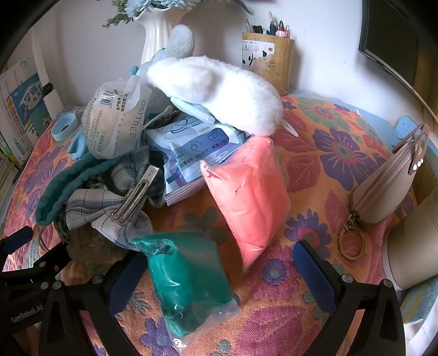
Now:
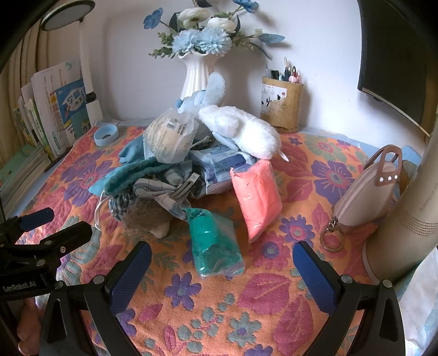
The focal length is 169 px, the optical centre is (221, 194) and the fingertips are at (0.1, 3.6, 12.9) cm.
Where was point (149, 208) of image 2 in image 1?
[92, 237]
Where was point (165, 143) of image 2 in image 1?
[101, 129]
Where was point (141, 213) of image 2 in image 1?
[84, 245]
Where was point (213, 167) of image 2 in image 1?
[174, 157]
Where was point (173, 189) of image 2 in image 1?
[119, 201]
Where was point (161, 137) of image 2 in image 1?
[95, 122]
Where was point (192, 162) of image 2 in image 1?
[148, 148]
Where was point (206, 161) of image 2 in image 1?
[165, 147]
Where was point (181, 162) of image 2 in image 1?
[133, 151]
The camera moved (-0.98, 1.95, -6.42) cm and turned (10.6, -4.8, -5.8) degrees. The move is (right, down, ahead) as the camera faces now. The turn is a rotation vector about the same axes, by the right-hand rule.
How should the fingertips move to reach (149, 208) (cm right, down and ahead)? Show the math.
Same point in image 1: (92, 237)
Lens distortion: too large to triangulate
Depth ≈ 14.4 cm
Right of the camera ≈ -6.5 cm
Down from the camera ≈ 1.3 cm
From the fingertips = (right, down, depth) - fingertips = (-6.5, 1.3, 14.4) - (0.1, 3.6, 12.9) = (-6.6, -2.3, 1.5) cm
Would the fingertips close on that exact spot? no
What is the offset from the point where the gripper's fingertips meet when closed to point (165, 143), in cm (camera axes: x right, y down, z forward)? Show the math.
Same point in image 1: (101, 129)
Lens distortion: too large to triangulate
Depth ≈ 16.0 cm
Right of the camera ≈ -5.6 cm
Down from the camera ≈ -5.1 cm
From the fingertips = (right, down, depth) - fingertips = (-5.6, -5.1, 16.0) - (0.1, 3.6, 12.9) = (-5.7, -8.7, 3.1) cm
Would the fingertips close on that exact spot? no
